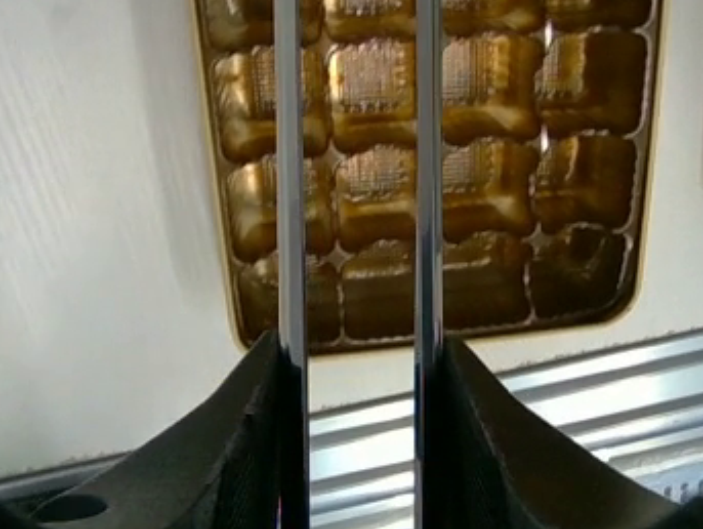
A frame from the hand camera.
(1) Tell me the distance from the viewpoint to the point at 525,493. Measure in cm.
Solution: about 7.6 cm
(2) Taking 81 cm as the threshold, is the point at 507,134 beyond it from the camera? Reply YES or NO.
Solution: NO
(3) distance from camera to the point at 87,458, in cm?
Solution: about 42.4 cm
(4) How far does the camera sit from the point at 599,294, in cm?
Solution: about 37.2 cm
(5) Checking: how far is the point at 507,134 from the point at 599,294, in cm?
Solution: about 9.1 cm
(6) Quick one: depth of the point at 76,230, in cm?
Solution: about 37.3 cm
(7) I'd like the distance from the camera to the point at 105,456. Measure in cm.
Solution: about 42.6 cm
